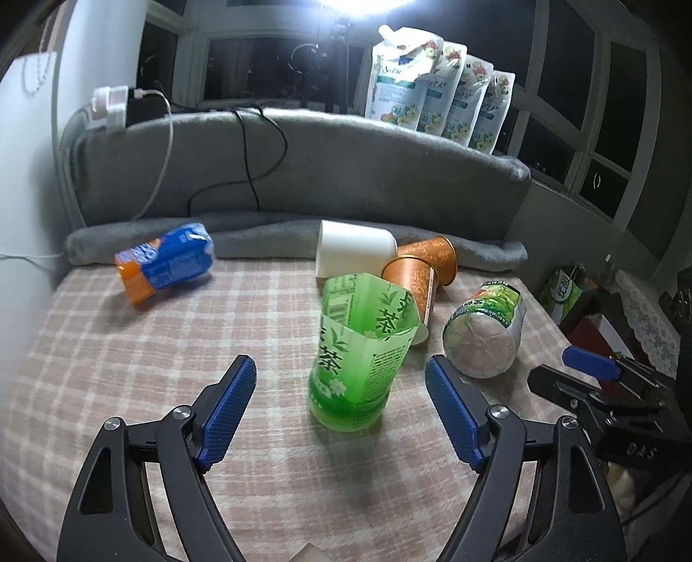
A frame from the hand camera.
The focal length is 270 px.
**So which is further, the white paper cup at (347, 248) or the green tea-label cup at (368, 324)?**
The white paper cup

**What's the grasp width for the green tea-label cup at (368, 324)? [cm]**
5.0 cm

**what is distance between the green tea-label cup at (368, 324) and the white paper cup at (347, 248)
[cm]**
14.6 cm

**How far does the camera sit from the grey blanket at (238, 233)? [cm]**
33.8 cm

